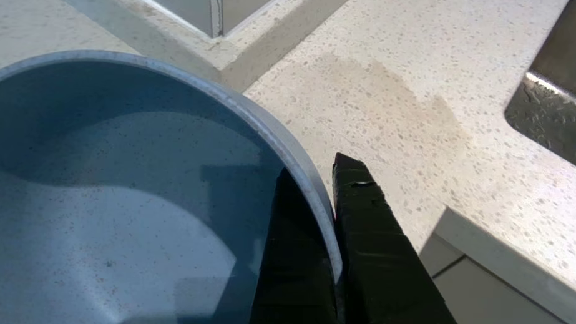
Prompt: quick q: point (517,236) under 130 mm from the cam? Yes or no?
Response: no

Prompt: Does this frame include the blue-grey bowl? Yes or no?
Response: yes

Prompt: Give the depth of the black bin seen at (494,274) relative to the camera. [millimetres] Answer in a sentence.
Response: I don't see the black bin anywhere in the frame.

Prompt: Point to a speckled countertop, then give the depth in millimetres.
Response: (394,101), 350 mm

